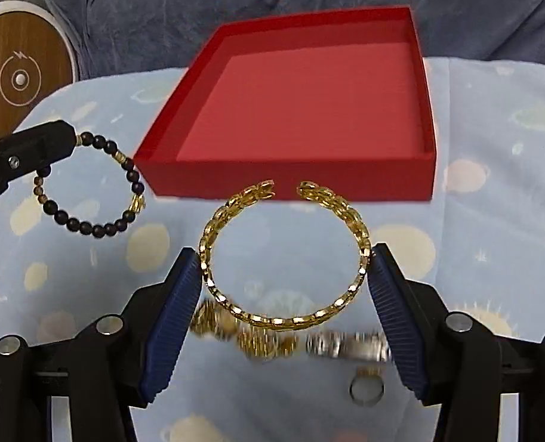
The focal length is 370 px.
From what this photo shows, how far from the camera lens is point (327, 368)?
21.0 centimetres

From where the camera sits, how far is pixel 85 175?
38.2 centimetres

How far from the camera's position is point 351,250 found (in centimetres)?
25.2

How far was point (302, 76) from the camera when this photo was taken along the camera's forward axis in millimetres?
386

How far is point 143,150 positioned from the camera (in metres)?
0.305

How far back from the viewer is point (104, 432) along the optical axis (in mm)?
54

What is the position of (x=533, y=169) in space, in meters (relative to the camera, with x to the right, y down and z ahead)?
(0.205, -0.031, 0.234)

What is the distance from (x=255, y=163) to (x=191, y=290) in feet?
0.513

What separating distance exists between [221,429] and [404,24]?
0.426 meters

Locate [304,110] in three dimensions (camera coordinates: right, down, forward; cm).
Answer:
(3.2, -10.9, 35.1)

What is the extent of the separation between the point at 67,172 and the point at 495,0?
2.756 feet

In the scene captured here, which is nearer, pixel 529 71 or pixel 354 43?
pixel 529 71

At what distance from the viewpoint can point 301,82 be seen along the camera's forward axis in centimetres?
38.0

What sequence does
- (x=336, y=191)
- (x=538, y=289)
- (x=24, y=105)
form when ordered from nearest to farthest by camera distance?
(x=538, y=289) → (x=336, y=191) → (x=24, y=105)

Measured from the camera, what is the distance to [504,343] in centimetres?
7.5

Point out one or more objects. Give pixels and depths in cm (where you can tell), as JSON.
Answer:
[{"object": "bracelet", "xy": [89, 186]}, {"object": "silver watch", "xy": [353, 344], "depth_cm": 21.0}, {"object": "gold chain bangle", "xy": [283, 252]}, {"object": "ring", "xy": [365, 391]}]

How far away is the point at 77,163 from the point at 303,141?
0.913 ft

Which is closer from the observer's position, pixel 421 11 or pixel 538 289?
pixel 538 289
